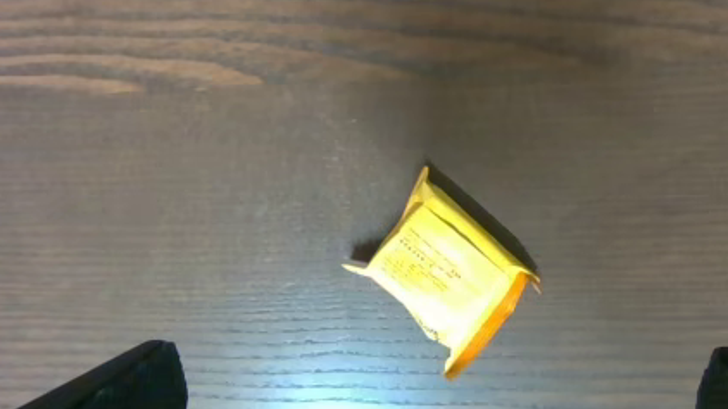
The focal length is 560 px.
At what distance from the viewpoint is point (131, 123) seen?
0.29 m

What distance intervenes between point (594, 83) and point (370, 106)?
11.2cm

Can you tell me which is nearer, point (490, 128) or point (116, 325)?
point (490, 128)

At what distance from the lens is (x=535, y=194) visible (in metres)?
0.27

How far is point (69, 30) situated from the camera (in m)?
0.30

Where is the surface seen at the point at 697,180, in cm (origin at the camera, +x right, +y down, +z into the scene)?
(16.3, -1.1, 25.4)

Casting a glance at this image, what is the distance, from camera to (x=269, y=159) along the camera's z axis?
283 millimetres

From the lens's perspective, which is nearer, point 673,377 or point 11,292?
point 673,377

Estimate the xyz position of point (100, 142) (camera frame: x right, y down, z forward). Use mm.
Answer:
(-129, -31, 295)

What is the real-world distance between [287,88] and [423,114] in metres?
0.07

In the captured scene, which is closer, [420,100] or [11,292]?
[420,100]

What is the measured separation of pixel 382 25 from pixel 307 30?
0.04m

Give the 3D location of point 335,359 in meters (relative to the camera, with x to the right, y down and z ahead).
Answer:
(-0.012, 0.073, 0.274)

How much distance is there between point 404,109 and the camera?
275 millimetres

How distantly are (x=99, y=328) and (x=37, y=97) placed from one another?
0.393 feet

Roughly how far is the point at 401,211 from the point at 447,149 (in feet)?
0.12

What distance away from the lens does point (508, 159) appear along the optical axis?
0.27m

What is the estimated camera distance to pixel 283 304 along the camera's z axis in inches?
10.97

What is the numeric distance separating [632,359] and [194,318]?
210 millimetres

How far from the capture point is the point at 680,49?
25.8cm

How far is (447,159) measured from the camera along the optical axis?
0.27 m
